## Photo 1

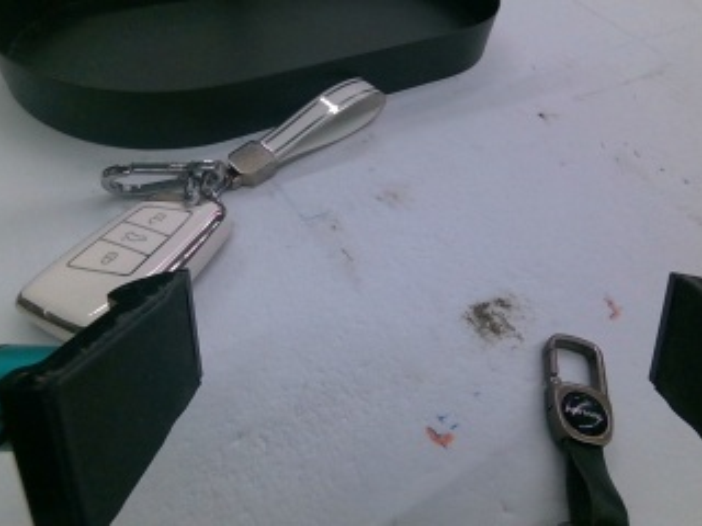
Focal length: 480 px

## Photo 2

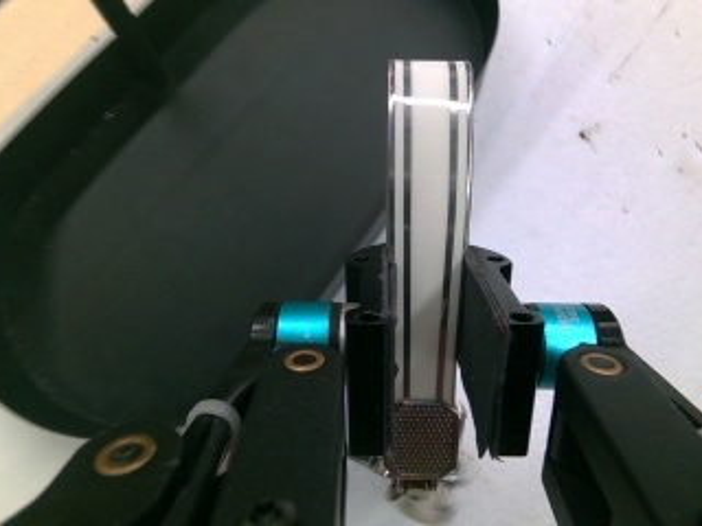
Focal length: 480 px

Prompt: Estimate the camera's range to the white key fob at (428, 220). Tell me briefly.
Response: Estimated at 9 cm.

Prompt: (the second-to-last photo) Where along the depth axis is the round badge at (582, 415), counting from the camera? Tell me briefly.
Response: Looks like 16 cm.

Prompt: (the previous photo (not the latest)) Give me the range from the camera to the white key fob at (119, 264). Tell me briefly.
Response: 16 cm, roughly.

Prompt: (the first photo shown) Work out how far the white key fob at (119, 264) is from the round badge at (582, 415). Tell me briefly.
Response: About 16 cm apart.

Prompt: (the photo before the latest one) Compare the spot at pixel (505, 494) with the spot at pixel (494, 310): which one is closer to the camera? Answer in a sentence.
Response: It's the spot at pixel (505, 494).

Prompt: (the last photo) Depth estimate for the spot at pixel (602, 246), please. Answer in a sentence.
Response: That's 22 cm.

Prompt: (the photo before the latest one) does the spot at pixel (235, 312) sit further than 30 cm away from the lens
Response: No

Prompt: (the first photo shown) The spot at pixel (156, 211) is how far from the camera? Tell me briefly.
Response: 18 cm, roughly.

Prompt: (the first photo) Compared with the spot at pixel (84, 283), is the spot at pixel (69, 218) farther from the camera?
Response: Yes

